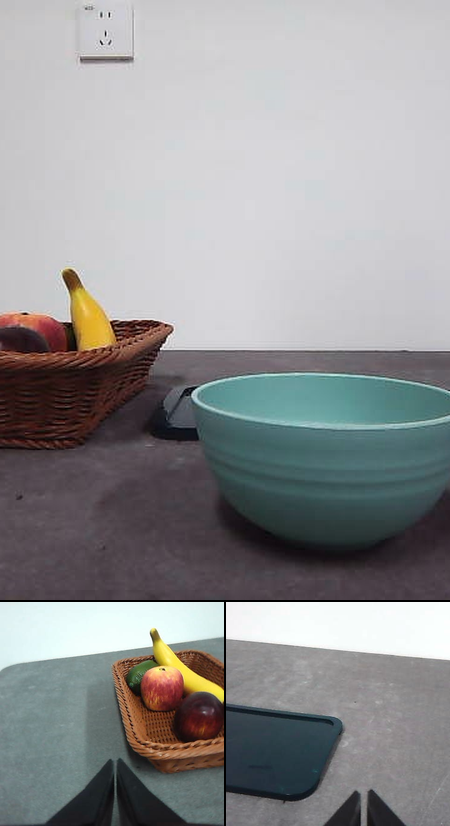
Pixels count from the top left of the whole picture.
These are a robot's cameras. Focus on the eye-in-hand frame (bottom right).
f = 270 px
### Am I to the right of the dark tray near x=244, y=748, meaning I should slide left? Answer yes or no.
Yes

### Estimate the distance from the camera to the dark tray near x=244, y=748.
About 33.6 centimetres

